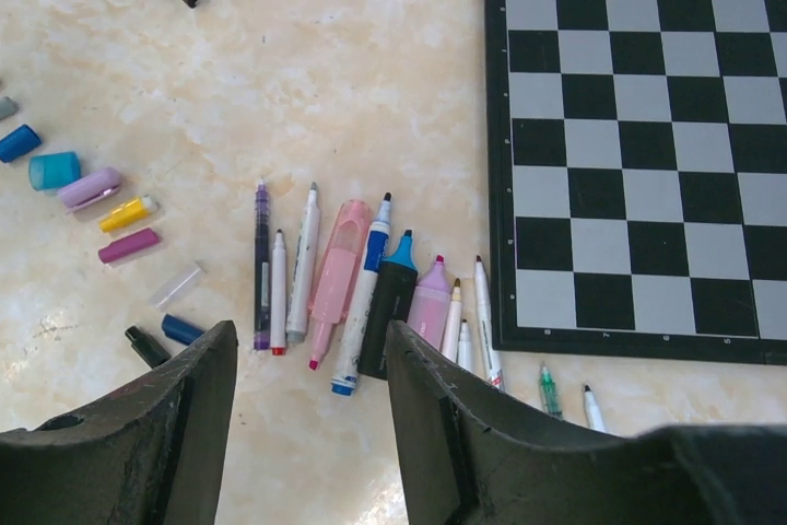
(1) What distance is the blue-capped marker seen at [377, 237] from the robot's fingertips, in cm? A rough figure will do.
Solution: 18cm.
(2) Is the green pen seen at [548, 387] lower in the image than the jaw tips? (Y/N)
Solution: Y.
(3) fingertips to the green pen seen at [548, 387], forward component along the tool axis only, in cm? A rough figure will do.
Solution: 5cm.
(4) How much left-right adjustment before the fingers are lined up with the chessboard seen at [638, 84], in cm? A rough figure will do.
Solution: Right: 22cm.
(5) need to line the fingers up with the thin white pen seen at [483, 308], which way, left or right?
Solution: Right.
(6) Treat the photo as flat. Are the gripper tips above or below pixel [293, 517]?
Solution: Above.
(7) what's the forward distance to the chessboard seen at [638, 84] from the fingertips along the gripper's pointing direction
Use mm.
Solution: 224mm.
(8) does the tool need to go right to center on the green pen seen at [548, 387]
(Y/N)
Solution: Y.
